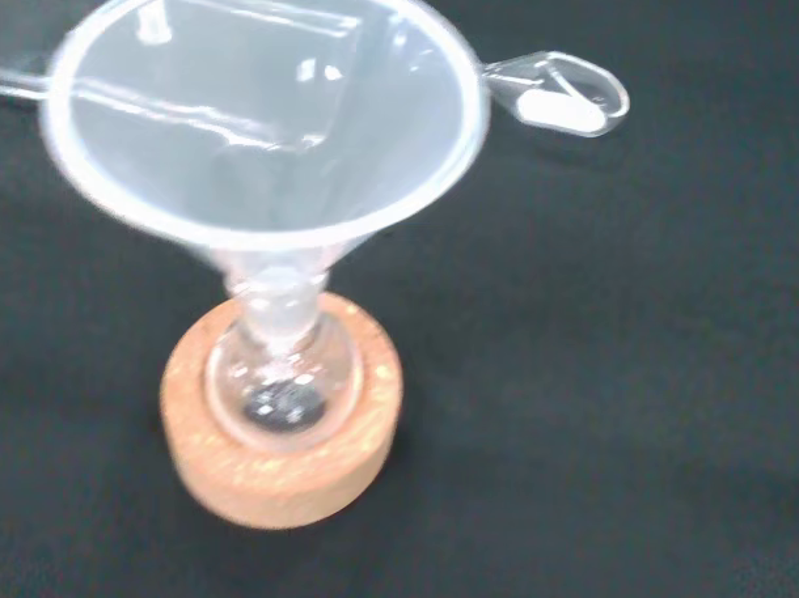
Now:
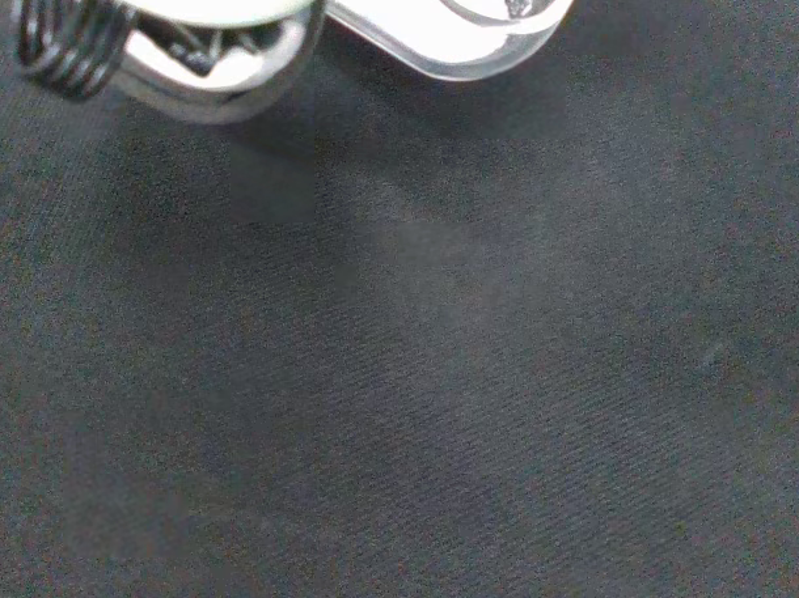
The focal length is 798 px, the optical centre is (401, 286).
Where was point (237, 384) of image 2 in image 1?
[533, 244]
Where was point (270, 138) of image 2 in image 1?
[529, 177]
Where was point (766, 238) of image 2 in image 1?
[708, 204]
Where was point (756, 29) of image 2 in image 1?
[704, 134]
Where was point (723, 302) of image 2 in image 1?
[692, 223]
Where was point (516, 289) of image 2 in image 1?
[617, 219]
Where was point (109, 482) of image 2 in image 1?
[503, 266]
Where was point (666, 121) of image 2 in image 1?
[668, 167]
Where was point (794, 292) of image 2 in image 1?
[719, 220]
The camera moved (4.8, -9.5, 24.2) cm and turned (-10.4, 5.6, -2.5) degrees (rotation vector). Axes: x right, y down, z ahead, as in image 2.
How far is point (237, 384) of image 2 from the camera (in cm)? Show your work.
Match in image 1: (533, 244)
Lens distortion: small
With the camera's turn undone = (533, 244) rotated by (10.4, -5.6, 2.5) degrees = (461, 101)
Disparity in y = 101 - 384 = -283 px
Pixels from centre = 101 - 286 = -185 px
Depth = (focal length × move down - pixels from centre × move ahead) / disparity = (798 × (-9.5) - (-185) × 24.2) / (-283) = (-7581 - (-4477)) / (-283) = -3104 / (-283) = 11.0 cm
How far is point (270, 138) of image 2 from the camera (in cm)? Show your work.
Match in image 1: (529, 177)
Lens distortion: small
With the camera's turn undone = (529, 177) rotated by (10.4, -5.6, 2.5) degrees = (461, 30)
Disparity in x = 461 - 270 = 191 px
Pixels from centre = 461 - 401 = 60 px
Depth = (focal length × move right - pixels from centre × move ahead) / disparity = (798 × 4.8 - 60 × 24.2) / 191 = (3830.4 - 1452) / 191 = 2378.4 / 191 = 12.5 cm
